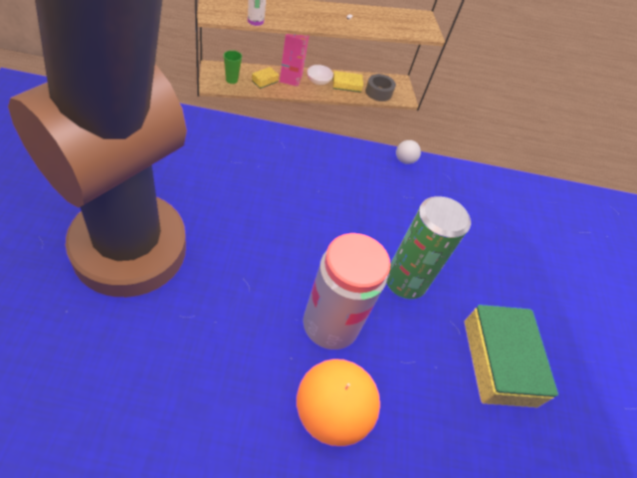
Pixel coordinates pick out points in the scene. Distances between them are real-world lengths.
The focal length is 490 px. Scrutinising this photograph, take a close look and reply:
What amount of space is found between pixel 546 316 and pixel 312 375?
32.9 centimetres

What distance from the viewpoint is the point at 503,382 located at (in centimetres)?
51.8

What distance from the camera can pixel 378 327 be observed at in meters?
0.576

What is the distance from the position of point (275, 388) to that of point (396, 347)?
147mm

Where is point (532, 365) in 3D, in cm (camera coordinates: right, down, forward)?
(22.3, 13.3, 53.6)

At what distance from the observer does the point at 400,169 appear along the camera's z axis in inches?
29.14

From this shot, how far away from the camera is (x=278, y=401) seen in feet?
1.650

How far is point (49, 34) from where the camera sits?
29.8 centimetres

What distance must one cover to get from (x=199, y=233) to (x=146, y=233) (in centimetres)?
10.2

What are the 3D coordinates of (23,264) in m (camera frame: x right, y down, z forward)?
(-0.338, 0.029, 0.541)

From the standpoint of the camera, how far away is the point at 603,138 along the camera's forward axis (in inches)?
79.93

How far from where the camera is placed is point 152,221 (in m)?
0.513

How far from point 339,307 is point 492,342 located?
0.611 feet

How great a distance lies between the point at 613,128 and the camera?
2.082 metres

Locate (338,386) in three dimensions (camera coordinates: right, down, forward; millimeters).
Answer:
(18, 133, 448)

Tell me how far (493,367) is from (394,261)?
152mm

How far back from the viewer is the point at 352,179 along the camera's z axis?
71.1cm

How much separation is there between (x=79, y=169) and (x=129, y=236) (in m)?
0.136
